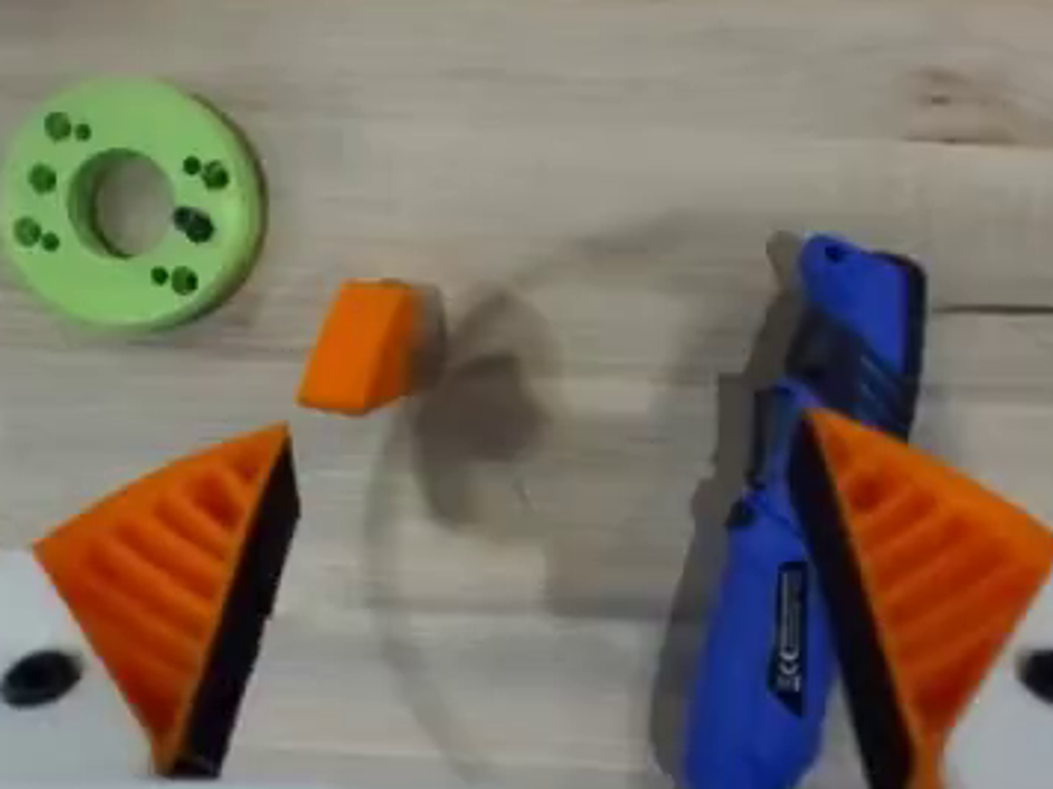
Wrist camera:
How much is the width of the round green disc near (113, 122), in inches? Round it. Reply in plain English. A grasp on the round green disc near (113, 122) requires a jaw opening of about 4 inches.
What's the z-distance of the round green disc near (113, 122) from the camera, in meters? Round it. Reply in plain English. The round green disc near (113, 122) sits 0.37 meters from the camera.
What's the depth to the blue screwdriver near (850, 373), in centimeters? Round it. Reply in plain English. In camera coordinates, the blue screwdriver near (850, 373) has a depth of 36 centimeters.
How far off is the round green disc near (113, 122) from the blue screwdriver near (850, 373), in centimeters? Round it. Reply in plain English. Measured point to point, the blue screwdriver near (850, 373) and the round green disc near (113, 122) are 27 centimeters apart.
